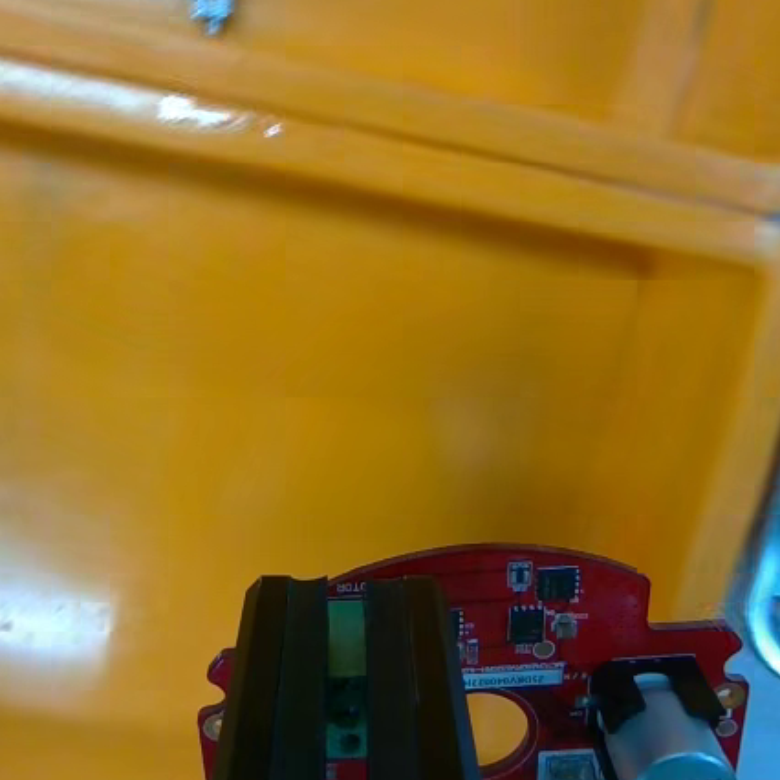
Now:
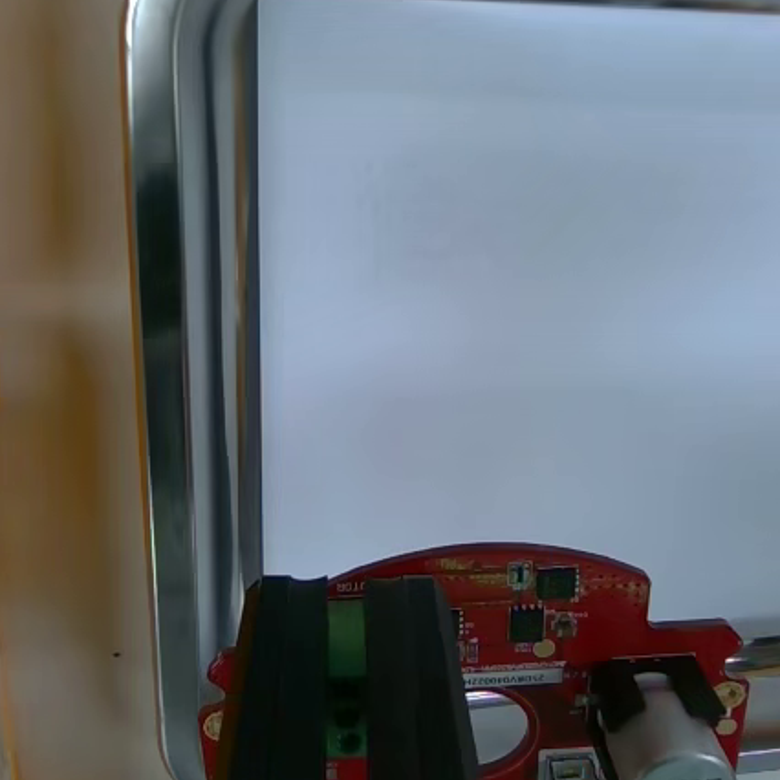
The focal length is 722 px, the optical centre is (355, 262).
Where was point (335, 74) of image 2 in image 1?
out of view
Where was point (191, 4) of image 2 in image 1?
out of view
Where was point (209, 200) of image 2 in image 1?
out of view
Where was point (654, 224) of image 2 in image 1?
out of view
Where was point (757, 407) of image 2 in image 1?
out of view
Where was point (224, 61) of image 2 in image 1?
out of view
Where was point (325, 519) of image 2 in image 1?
out of view
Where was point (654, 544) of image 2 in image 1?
out of view
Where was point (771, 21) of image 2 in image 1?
out of view
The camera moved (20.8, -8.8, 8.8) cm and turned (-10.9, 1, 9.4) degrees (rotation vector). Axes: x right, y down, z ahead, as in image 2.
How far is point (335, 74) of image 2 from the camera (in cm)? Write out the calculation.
In image 1: out of view, so can't triangulate
Estimated depth ≈ 17.2 cm
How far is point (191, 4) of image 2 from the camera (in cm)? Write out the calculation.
In image 1: out of view, so can't triangulate
Estimated depth ≈ 13.9 cm
